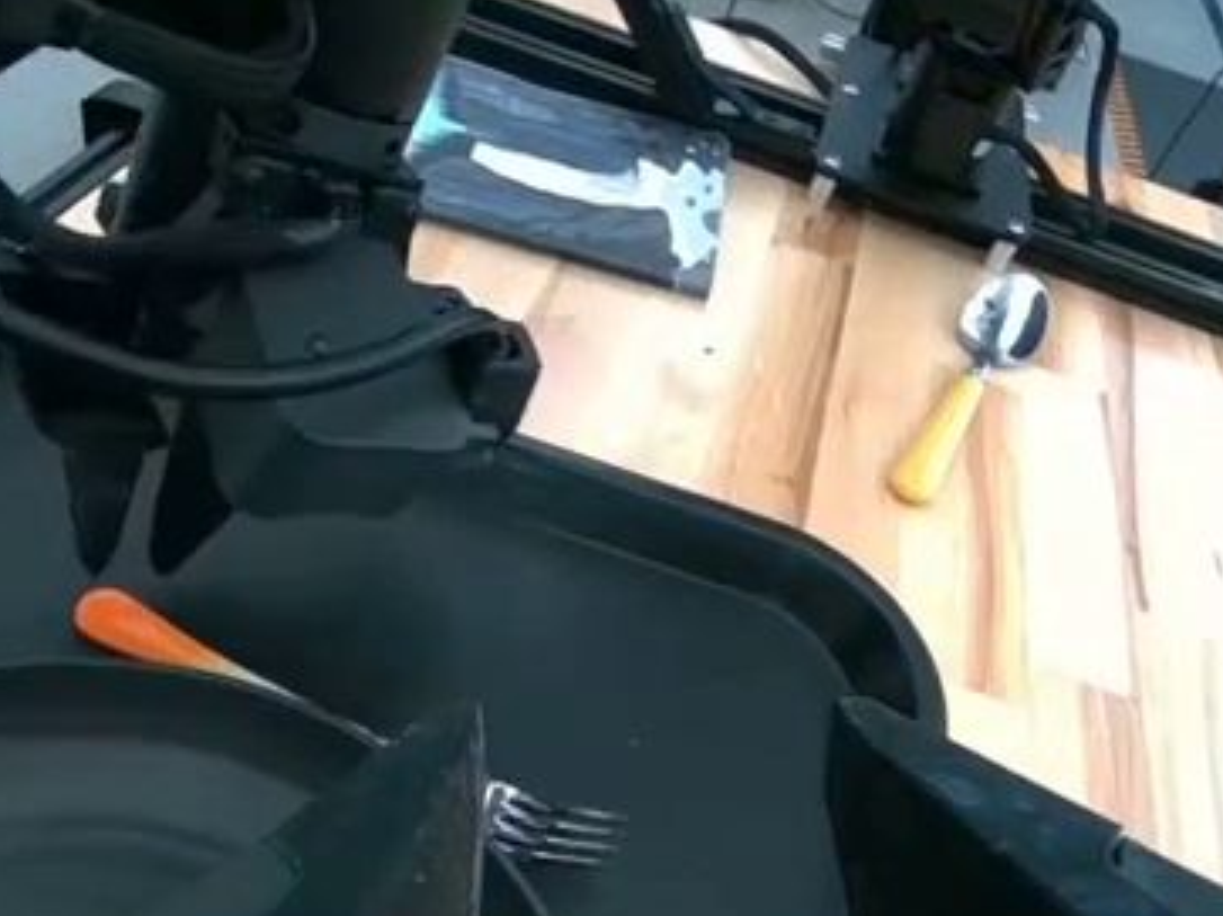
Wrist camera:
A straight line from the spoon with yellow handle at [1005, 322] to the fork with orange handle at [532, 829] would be 378 millimetres long.
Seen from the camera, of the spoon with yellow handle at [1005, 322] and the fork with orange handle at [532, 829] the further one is the spoon with yellow handle.
